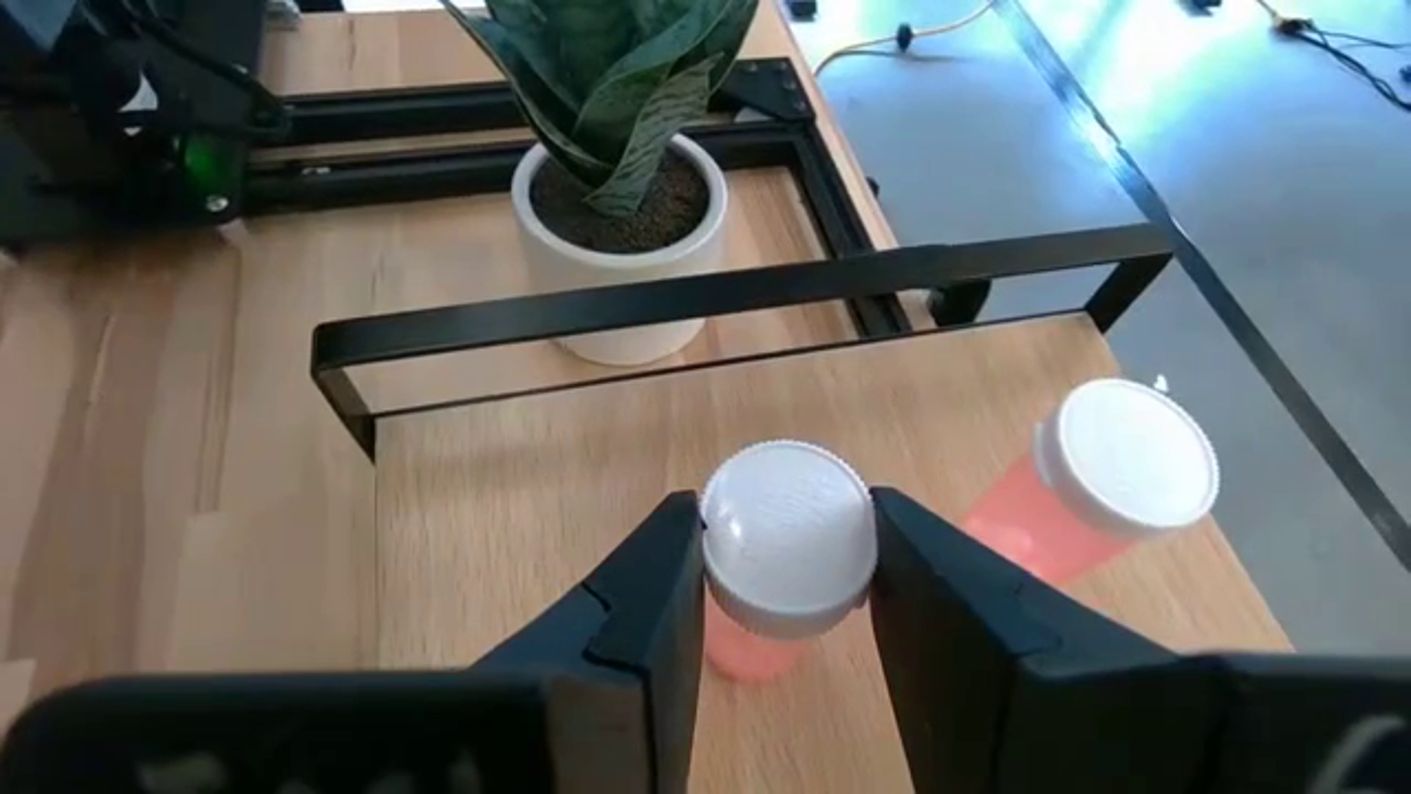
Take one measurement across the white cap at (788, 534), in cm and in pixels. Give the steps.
Real span ≈ 2.9 cm
Opposite edges: (788, 440), (788, 638)
Span in pixels = 638 − 440 = 198 px
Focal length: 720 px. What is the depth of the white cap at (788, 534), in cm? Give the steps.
Depth = focal length × real span ÷ span in pixels = 720 × 2.9 ÷ 198 = 10.5 cm
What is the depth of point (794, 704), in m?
0.147
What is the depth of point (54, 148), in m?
0.329
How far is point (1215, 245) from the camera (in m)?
1.730
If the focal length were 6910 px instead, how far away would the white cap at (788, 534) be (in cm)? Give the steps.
Depth = focal length × real span ÷ span in pixels = 6910 × 2.9 ÷ 198 = 101.2 cm
